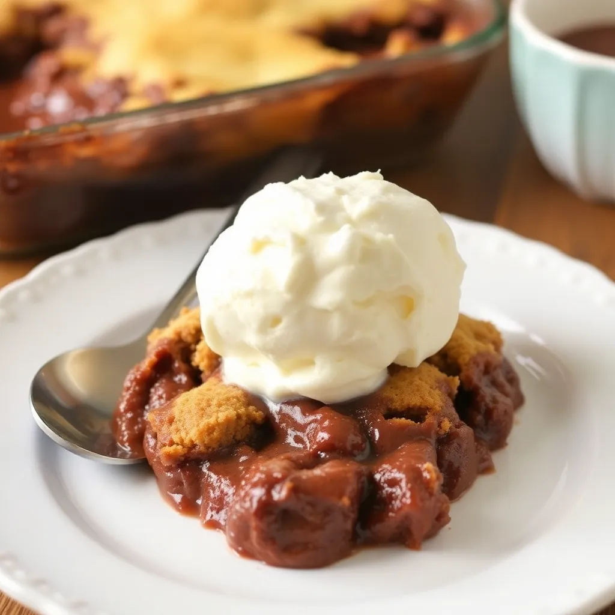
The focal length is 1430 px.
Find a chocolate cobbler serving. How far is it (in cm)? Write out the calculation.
Location: (322, 379)
Endpoints: (227, 539), (430, 203)
Apparent size = √((430 − 227)² + (539 − 203)²) = 393 px
Physical size ≈ 10.1 cm
Depth = focal length × physical size / apparent size = 1430 × 10.1 / 393 = 36.8 cm
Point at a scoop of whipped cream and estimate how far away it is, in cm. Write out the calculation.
Location: (330, 286)
Endpoints: (202, 327), (455, 248)
Apparent size = √((455 − 202)² + (327 − 248)²) = 265 px
Physical size ≈ 6.8 cm
Depth = focal length × physical size / apparent size = 1430 × 6.8 / 265 = 36.7 cm
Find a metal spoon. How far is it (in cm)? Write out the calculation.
Location: (103, 369)
Endpoints: (51, 438), (302, 148)
Apparent size = √((302 − 51)² + (438 − 148)²) = 384 px
Physical size ≈ 10.9 cm
Depth = focal length × physical size / apparent size = 1430 × 10.9 / 384 = 40.6 cm
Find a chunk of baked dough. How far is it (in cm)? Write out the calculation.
Location: (203, 421)
Endpoints: (156, 437), (253, 405)
Apparent size = √((253 − 156)² + (437 − 405)²) = 102 px
Physical size ≈ 2.6 cm
Depth = focal length × physical size / apparent size = 1430 × 2.6 / 102 = 36.5 cm
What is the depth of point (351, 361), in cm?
36.8
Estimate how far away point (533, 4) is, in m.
0.527
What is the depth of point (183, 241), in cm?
48.0
